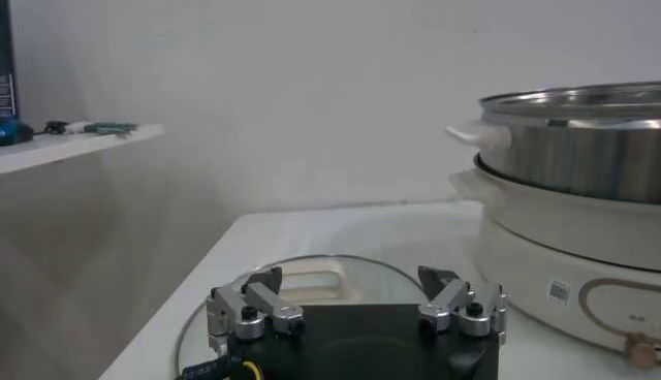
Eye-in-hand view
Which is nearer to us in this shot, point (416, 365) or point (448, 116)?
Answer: point (416, 365)
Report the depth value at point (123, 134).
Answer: 19.1 inches
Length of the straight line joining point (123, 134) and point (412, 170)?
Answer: 20.1 inches
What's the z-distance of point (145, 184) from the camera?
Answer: 29.0 inches
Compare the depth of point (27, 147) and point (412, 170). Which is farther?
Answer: point (412, 170)
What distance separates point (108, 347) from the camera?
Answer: 35.0 inches
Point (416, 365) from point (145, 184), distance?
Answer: 29.8 inches
